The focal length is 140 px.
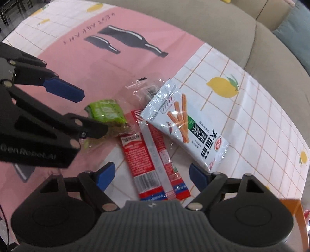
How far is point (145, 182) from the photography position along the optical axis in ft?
0.549

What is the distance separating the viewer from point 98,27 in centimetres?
26.0

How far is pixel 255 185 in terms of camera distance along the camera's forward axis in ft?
0.217

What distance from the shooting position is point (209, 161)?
0.179 metres

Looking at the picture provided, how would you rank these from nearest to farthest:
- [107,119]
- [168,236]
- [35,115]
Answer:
[168,236] → [35,115] → [107,119]

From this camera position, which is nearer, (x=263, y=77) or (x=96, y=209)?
(x=96, y=209)

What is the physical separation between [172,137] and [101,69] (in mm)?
167

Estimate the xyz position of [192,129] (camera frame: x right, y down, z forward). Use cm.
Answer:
(4.6, -0.2, 17.1)

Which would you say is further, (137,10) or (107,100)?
(137,10)

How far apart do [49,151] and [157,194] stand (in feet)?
0.443

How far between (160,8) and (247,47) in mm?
295

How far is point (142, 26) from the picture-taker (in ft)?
0.896

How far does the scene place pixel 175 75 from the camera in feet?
0.764

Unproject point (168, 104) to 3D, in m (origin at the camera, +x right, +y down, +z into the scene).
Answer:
(0.017, -0.031, 0.165)

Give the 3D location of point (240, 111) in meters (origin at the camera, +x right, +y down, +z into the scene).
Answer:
(0.157, -0.035, 0.230)

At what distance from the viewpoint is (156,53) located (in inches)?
9.66

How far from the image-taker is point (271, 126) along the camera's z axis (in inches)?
9.26

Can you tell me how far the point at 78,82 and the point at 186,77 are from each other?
0.182 m

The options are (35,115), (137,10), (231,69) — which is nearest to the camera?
(35,115)

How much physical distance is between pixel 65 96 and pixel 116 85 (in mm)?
92

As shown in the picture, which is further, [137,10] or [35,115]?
[137,10]

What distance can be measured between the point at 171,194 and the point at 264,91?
1.031ft

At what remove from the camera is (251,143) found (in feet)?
0.700
